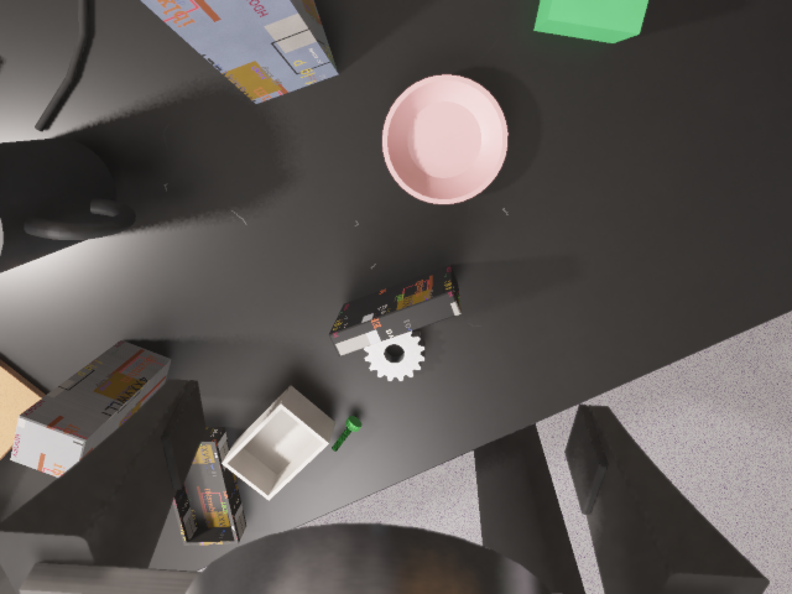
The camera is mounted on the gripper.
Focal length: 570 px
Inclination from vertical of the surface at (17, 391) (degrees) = 76
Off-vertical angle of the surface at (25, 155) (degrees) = 0
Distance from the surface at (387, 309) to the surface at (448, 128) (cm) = 11.9
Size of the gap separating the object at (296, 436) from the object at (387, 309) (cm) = 7.0
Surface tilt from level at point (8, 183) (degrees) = 90
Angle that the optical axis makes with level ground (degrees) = 71
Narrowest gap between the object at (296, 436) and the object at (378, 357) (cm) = 5.6
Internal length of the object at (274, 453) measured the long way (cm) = 6.4
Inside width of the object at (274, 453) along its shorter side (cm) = 3.9
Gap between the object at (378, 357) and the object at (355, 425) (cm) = 4.3
